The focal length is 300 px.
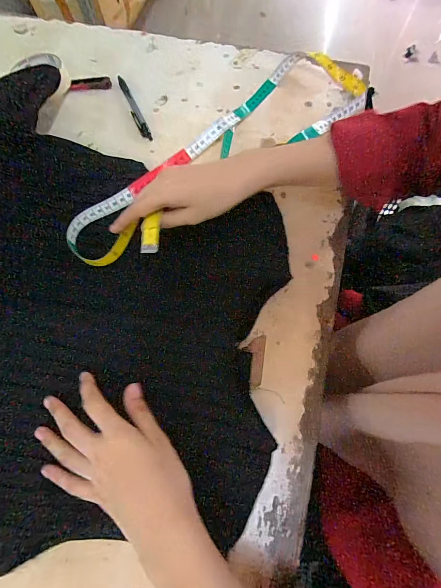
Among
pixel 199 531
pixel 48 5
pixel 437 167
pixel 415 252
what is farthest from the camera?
pixel 48 5

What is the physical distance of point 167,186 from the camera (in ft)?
0.975

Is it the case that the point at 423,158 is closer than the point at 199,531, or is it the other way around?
the point at 199,531

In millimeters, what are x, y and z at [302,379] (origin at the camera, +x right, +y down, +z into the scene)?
(84, 88, 309)

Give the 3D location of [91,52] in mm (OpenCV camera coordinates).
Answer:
(-210, -393, 492)

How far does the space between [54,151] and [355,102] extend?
415 mm

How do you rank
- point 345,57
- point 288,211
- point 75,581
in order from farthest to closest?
point 345,57 → point 288,211 → point 75,581

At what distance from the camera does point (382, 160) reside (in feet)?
1.027

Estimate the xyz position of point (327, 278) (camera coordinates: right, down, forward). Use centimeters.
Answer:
(12.4, -1.8, 34.9)

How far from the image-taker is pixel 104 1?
1265 millimetres

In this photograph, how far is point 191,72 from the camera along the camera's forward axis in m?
0.473

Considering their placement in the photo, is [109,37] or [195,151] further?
[109,37]

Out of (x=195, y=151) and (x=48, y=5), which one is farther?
(x=48, y=5)

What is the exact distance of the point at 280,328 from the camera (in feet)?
1.082

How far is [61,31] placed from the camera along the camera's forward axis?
50.4 cm

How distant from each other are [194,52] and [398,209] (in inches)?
16.24

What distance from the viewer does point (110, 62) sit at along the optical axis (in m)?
0.477

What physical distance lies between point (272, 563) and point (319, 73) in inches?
24.30

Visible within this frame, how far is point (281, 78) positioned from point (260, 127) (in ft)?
0.357

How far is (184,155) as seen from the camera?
401 millimetres

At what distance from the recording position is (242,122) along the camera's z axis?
429mm

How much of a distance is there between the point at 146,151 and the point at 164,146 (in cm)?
2.7

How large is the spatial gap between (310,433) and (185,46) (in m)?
0.595
